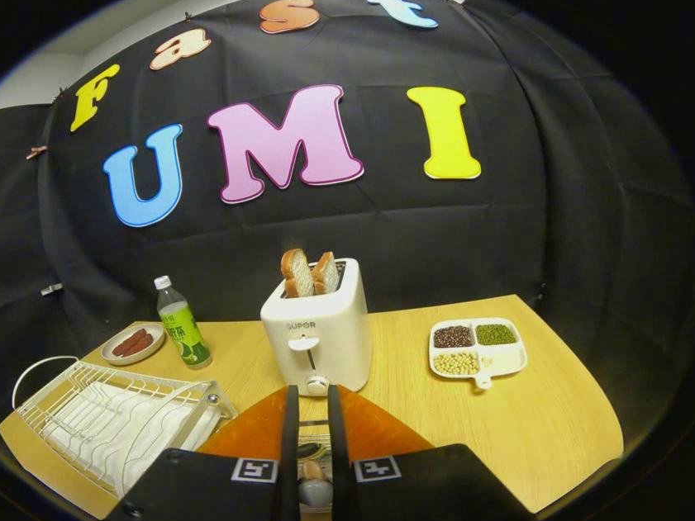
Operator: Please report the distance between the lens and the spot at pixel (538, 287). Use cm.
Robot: 70.4 cm
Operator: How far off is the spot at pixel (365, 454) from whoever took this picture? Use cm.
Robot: 7.0 cm
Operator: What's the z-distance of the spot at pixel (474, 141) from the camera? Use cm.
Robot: 58.1 cm
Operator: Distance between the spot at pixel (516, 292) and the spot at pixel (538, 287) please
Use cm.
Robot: 10.1 cm
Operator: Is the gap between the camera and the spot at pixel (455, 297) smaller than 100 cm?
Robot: Yep
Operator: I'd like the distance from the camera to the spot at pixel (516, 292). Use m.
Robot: 0.702 m
